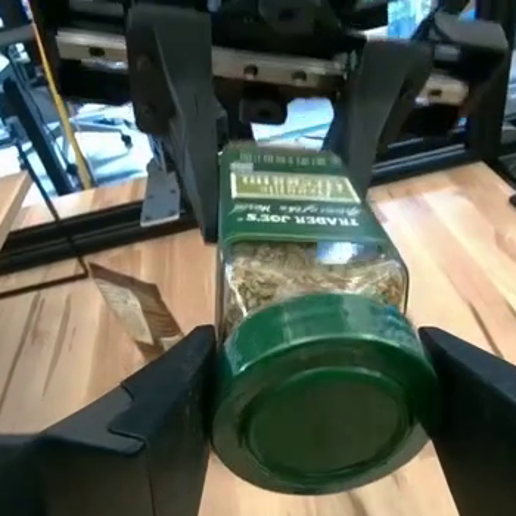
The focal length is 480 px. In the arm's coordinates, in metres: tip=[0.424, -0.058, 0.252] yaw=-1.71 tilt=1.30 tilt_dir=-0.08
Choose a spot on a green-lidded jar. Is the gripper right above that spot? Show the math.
Green-lidded jar: pixel (325, 398)
Where the gripper would land: (306, 353)
Gap right in the image: about 0.003 m
Gap up in the image: about -0.022 m
Image right, in the arm's axes = (cos(yaw), sin(yaw)) = (cos(-1.71), sin(-1.71)) = (-0.139, -0.990)
Image up, in the arm's axes = (-sin(yaw), cos(yaw)) = (0.990, -0.139)
Move = gap right * image right + gap up * image up = 0.003 * (-0.139, -0.990) + (-0.022) * (0.990, -0.139) = (-0.022, 0.000) m
Target = tip + move = (0.424, -0.058) + (-0.022, 0.000) = (0.402, -0.058) m
Length of the move = sqrt((-0.022)^2 + 0.000^2) = 0.022 m
Lined up (within 0.02 m)? 0.022 >= 0.02, so no
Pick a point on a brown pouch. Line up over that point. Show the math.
Brown pouch: pixel (131, 295)
Where the gripper would land: (306, 353)
Gap right in the image: about -0.141 m
Gap up in the image: about 0.212 m
Image right, in the arm's axes = (cos(yaw), sin(yaw)) = (cos(-1.71), sin(-1.71)) = (-0.139, -0.990)
Image up, in the arm's axes = (-sin(yaw), cos(yaw)) = (0.990, -0.139)
Move = gap right * image right + gap up * image up = -0.141 * (-0.139, -0.990) + 0.212 * (0.990, -0.139) = (0.229, 0.110) m
Target = tip + move = (0.424, -0.058) + (0.229, 0.110) = (0.653, 0.052) m
Length of the move = sqrt(0.229^2 + 0.110^2) = 0.254 m
Lined up before moving (within 0.02 m)? 0.254 >= 0.02, so no
